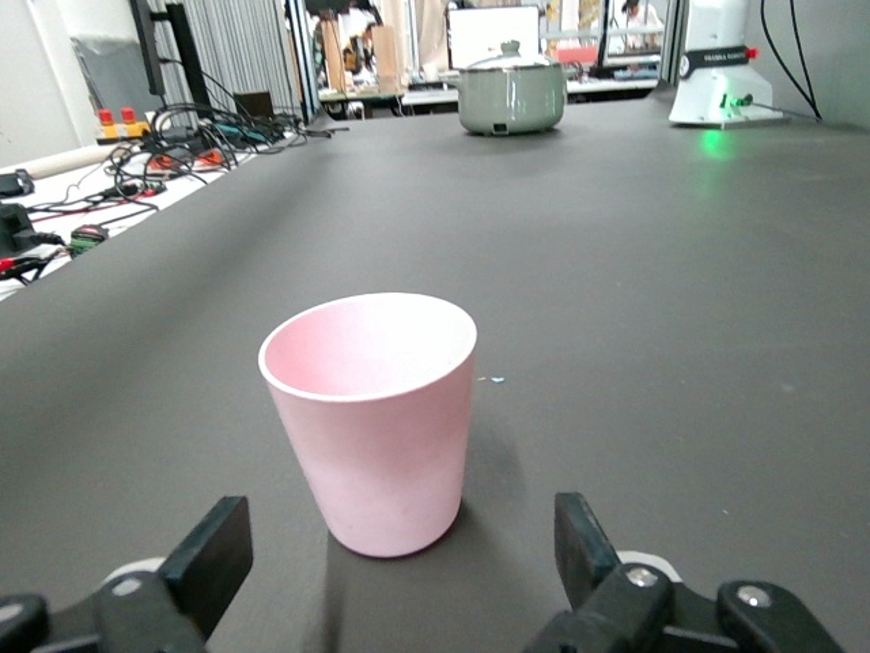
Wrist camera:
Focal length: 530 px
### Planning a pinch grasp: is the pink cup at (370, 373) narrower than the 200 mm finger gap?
Yes

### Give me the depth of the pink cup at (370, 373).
224 mm

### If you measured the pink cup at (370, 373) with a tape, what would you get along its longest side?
100 mm

